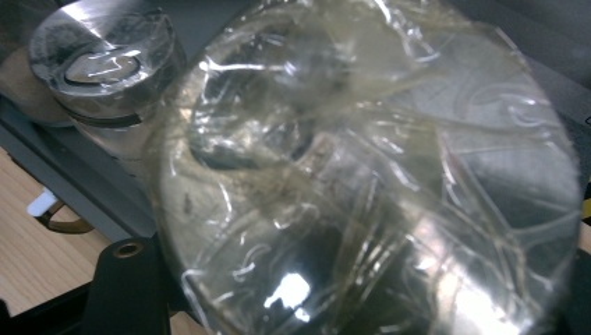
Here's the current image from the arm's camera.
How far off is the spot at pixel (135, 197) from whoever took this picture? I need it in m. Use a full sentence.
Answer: The z-distance from the camera to the spot at pixel (135, 197) is 0.201 m.
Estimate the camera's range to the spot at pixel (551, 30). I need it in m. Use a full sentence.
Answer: From the viewpoint of this photo, the spot at pixel (551, 30) is 1.435 m away.
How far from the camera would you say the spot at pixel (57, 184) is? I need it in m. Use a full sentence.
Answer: The camera is separated from the spot at pixel (57, 184) by 0.180 m.
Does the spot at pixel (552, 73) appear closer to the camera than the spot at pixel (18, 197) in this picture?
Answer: No.
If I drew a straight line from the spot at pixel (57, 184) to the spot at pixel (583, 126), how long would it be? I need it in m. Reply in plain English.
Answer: Straight-line distance, the spot at pixel (57, 184) to the spot at pixel (583, 126): 1.651 m.
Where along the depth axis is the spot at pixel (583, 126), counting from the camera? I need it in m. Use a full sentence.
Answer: Seen from the camera, the spot at pixel (583, 126) lies at a depth of 1.198 m.
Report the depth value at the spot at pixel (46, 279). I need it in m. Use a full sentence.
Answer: As far as I can tell, the spot at pixel (46, 279) is 0.282 m from the camera.
